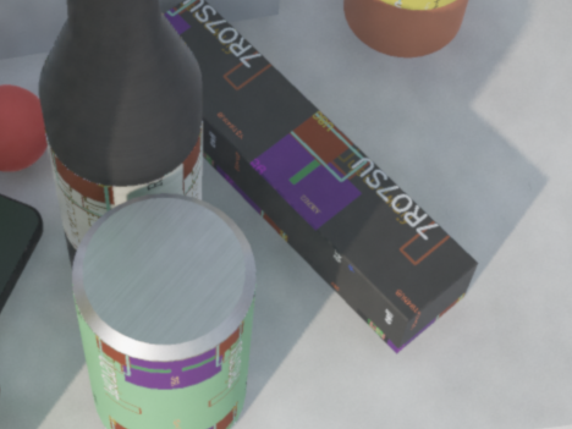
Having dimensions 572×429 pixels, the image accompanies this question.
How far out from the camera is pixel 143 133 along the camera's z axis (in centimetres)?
49.6

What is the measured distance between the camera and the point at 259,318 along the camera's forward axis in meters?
0.625

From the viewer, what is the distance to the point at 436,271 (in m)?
0.599

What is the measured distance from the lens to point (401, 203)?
61.3 cm

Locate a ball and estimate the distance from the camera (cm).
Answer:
(5, 128), 61.9 cm

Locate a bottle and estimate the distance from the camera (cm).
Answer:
[117, 89], 48.0 cm

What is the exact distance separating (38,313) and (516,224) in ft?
0.728

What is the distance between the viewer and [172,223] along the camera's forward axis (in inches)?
19.99

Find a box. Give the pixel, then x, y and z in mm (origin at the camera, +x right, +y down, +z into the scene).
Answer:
(319, 186), at (15, -12, 615)

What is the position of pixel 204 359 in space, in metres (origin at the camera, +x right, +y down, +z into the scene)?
(-0.029, 0.051, 0.497)

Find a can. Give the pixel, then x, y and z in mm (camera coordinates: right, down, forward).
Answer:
[166, 322], at (-42, 38, 490)

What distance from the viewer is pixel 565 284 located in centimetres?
64.1

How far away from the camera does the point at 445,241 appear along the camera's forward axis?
60.6cm

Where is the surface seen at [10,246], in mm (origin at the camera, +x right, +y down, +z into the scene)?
(-123, 14, 625)

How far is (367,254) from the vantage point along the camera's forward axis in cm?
60.1

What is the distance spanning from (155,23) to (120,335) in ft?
0.354
